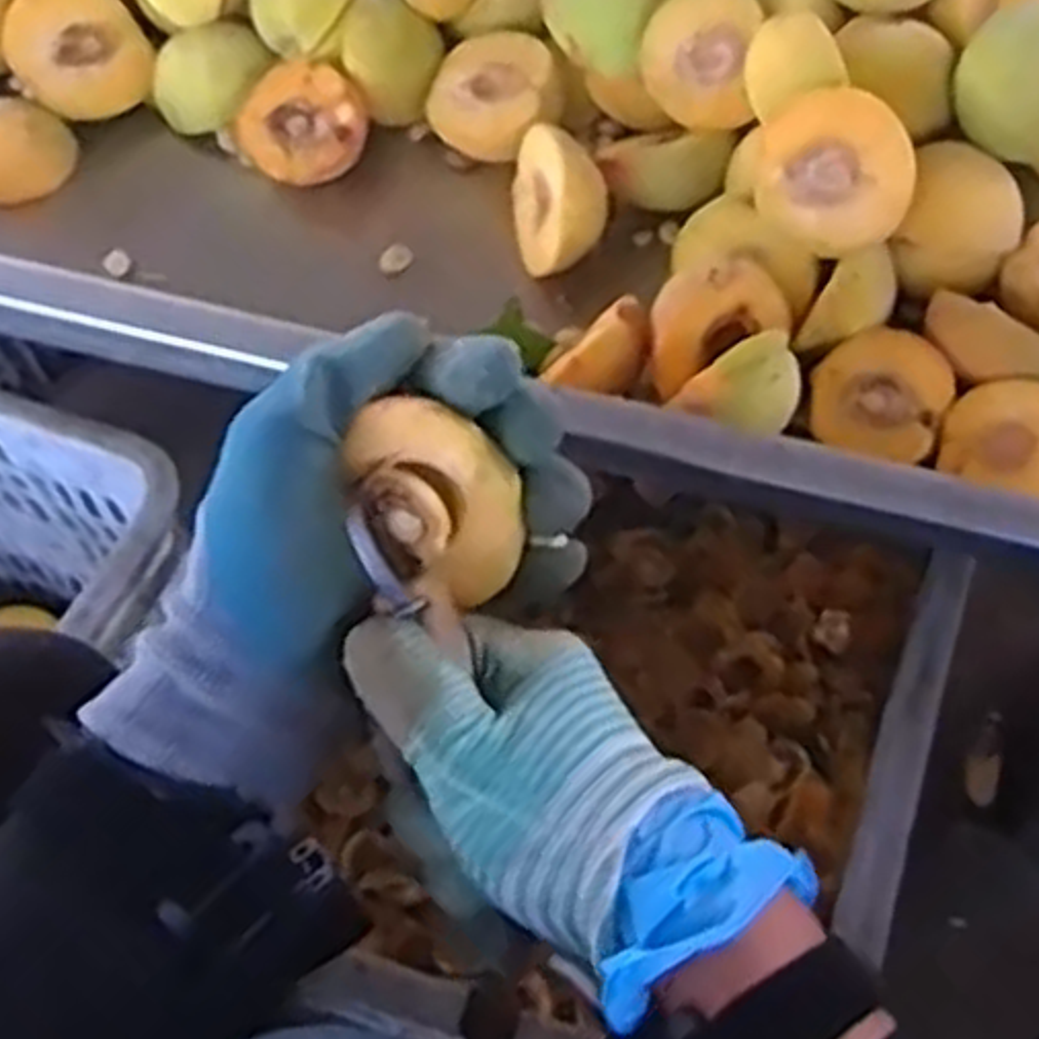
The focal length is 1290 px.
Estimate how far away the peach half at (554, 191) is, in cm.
56.4
